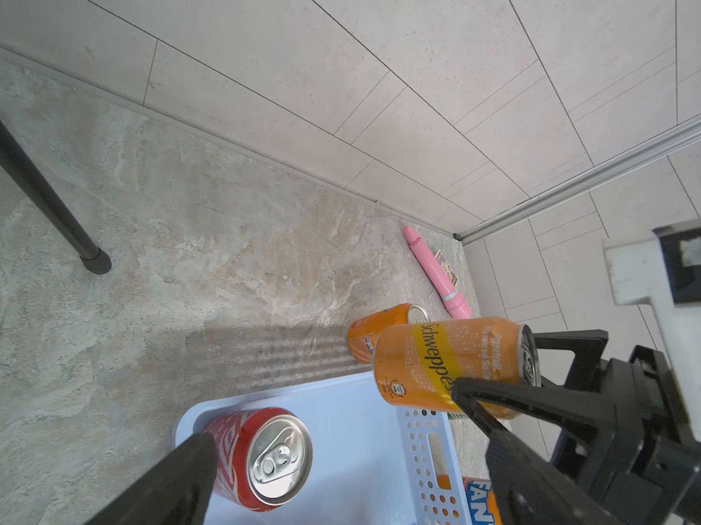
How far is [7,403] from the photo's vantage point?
0.204 metres

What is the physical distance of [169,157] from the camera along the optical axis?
1.134ft

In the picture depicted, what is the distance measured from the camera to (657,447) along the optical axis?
12.9 cm

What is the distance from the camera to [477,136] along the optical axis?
50.9 centimetres

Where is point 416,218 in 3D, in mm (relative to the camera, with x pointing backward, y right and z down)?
(-720, 160, -98)

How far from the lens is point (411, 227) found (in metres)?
0.617

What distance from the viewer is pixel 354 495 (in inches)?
13.69

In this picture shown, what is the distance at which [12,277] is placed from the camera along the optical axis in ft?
0.750

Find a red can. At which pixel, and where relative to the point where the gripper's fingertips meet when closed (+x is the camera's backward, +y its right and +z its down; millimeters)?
[259, 454], offset (-103, -63, 68)

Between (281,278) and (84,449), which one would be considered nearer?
(84,449)

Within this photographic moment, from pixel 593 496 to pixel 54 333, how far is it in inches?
14.60

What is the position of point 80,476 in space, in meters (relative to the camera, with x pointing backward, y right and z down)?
(-0.213, -0.201, 0.150)

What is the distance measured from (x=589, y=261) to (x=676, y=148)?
24.8cm

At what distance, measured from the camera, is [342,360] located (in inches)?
16.10

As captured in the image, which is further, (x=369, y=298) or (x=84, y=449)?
(x=369, y=298)

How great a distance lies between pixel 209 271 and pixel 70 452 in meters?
0.176

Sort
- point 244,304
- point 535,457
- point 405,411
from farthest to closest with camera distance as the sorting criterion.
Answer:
point 405,411 > point 244,304 > point 535,457

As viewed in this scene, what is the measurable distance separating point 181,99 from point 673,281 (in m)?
0.469
